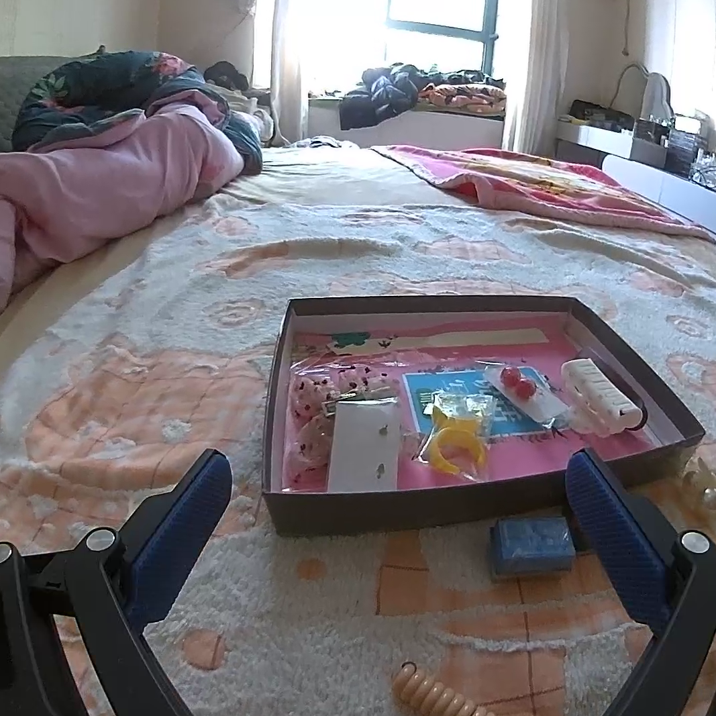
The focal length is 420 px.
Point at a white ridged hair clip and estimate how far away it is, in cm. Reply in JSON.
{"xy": [602, 396], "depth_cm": 27.4}
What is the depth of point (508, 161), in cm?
154.8
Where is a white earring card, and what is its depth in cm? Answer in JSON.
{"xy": [364, 445], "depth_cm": 24.1}
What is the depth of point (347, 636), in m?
0.159
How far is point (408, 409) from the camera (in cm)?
30.9
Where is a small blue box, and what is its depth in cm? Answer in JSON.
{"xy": [529, 540], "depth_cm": 19.1}
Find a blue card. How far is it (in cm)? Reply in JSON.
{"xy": [504, 411], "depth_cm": 30.9}
